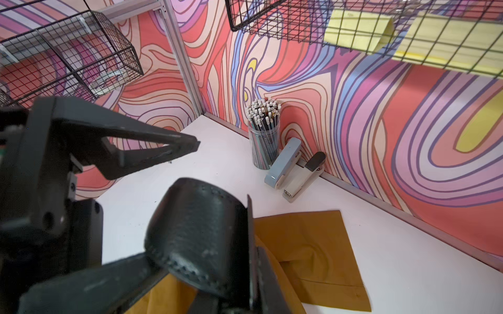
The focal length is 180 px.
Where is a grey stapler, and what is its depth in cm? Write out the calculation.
Location: (287, 159)
Edges: (269, 185), (300, 140)
Size in the image = sqrt((300 - 269)**2 + (185 - 140)**2) = 55 px
Actual size ~ 15.2 cm
Depth = focal length * actual size / size in the image = 180 * 15.2 / 55 = 49.7 cm
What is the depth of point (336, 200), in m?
0.461
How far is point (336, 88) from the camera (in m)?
0.383
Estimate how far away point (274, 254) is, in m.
0.402
